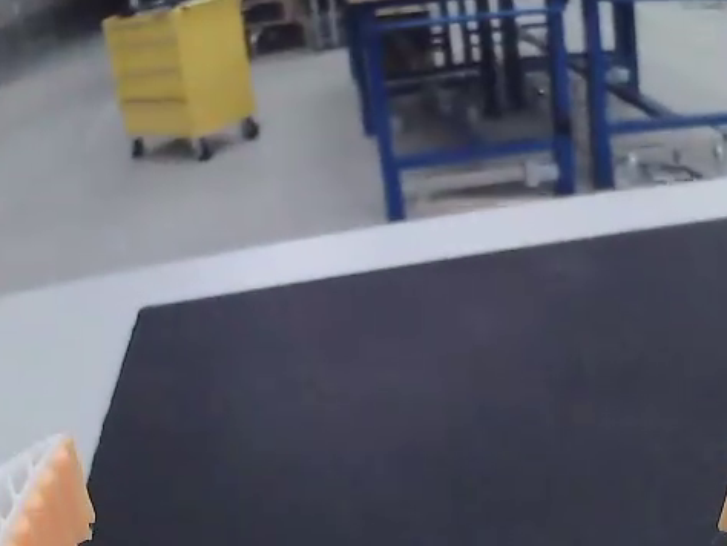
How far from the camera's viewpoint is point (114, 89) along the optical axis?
23.872ft

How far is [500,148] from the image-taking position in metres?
3.547

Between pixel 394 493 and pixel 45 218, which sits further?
pixel 45 218

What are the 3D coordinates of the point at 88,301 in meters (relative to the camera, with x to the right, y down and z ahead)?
(-0.343, 0.032, 0.999)

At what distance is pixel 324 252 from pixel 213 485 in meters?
0.454

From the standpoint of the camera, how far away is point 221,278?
1.004m

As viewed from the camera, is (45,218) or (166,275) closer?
(166,275)

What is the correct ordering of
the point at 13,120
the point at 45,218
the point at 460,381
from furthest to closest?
1. the point at 13,120
2. the point at 45,218
3. the point at 460,381

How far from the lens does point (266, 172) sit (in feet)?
13.991

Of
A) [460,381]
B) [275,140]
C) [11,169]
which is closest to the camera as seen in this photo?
[460,381]

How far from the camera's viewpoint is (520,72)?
4.710 meters

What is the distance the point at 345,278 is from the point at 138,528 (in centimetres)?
43.0

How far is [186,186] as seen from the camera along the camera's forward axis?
167.51 inches

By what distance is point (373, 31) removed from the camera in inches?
121.45

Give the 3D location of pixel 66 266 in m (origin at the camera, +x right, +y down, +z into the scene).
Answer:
(-1.296, -0.043, 3.472)

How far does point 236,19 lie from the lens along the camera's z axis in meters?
4.722

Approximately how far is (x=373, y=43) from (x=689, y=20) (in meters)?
4.927

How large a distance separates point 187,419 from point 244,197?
3288mm

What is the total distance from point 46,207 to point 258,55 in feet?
12.304

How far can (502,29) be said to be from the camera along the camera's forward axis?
4.621m

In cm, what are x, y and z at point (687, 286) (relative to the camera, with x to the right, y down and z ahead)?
(33.1, 1.1, 81.6)

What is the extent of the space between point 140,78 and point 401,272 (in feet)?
13.889
